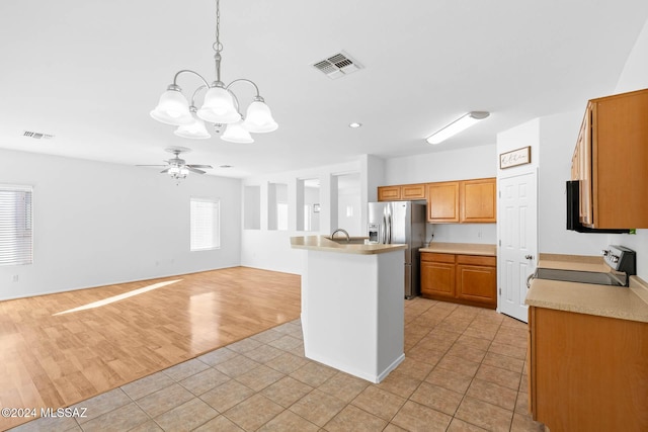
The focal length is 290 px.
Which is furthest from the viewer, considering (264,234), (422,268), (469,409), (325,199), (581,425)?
(264,234)

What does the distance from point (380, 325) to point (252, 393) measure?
1.21m

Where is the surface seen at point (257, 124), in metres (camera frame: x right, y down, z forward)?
(-0.42, -0.58, 1.83)

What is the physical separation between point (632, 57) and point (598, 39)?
1.32 ft

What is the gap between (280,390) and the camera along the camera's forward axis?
8.00 feet

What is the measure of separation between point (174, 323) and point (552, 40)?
5.05 metres

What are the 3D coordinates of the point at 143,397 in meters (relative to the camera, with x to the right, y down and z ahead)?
(-1.46, 1.47, 2.35)

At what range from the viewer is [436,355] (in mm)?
3018

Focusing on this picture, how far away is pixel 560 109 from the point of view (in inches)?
135

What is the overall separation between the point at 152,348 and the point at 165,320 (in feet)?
3.27

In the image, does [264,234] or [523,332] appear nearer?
[523,332]

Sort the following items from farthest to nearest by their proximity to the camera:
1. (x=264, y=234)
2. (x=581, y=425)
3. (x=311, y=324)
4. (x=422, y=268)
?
1. (x=264, y=234)
2. (x=422, y=268)
3. (x=311, y=324)
4. (x=581, y=425)

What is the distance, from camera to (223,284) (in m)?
6.51

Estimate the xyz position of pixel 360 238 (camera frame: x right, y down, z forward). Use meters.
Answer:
(0.54, 0.33, 4.27)

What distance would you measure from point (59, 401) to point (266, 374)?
1.62 m

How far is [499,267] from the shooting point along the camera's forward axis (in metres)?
4.39

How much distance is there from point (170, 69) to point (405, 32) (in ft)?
6.34

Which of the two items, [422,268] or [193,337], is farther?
[422,268]

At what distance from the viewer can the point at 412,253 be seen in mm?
5203

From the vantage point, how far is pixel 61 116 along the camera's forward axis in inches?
141

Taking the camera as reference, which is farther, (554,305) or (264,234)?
(264,234)

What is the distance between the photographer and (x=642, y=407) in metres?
1.59

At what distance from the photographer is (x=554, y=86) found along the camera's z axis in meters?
2.86
